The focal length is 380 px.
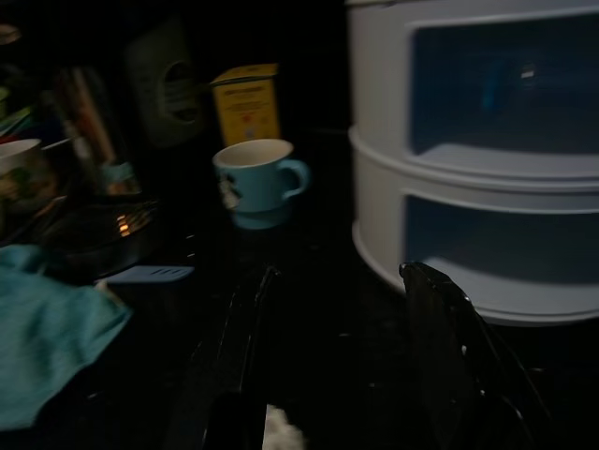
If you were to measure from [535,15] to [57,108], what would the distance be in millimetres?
443

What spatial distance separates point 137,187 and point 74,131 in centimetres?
8.9

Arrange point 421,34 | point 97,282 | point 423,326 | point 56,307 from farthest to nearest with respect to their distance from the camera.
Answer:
point 97,282
point 56,307
point 421,34
point 423,326

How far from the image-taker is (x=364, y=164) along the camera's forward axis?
0.293 meters

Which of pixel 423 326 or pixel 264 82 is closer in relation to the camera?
pixel 423 326

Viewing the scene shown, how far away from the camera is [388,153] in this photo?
25.9 cm

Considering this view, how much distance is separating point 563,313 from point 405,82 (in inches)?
7.32

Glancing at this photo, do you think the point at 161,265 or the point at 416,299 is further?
the point at 161,265

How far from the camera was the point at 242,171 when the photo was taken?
38.9 cm

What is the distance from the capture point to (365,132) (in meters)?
0.280

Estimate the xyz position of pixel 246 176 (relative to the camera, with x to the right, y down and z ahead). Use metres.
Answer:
(-0.057, -0.046, 0.391)

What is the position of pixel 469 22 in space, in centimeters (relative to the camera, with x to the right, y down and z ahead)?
(8.2, -9.7, 18.5)

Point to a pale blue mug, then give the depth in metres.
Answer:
[257, 177], 0.392 metres

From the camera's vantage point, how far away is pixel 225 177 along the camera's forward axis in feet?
1.327

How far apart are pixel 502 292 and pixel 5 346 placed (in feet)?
1.199

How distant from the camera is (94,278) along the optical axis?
380 mm

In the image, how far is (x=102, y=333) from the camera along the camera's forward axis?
30.2 centimetres

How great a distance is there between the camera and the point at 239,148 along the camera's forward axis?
0.449 meters
